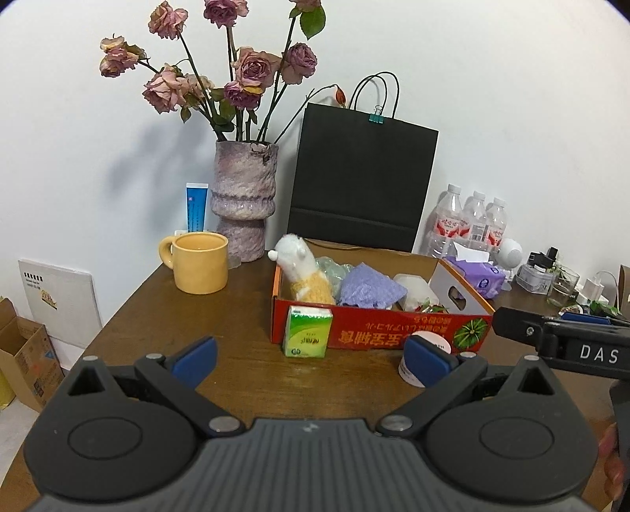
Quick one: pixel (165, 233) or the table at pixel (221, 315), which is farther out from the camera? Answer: Pixel (165, 233) is further away.
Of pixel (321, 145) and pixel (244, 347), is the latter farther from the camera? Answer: Nope.
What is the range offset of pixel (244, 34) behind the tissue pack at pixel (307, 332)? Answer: It's 15.6 centimetres farther away.
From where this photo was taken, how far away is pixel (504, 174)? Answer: Pixel (504, 174) sits about 63.3 centimetres away.
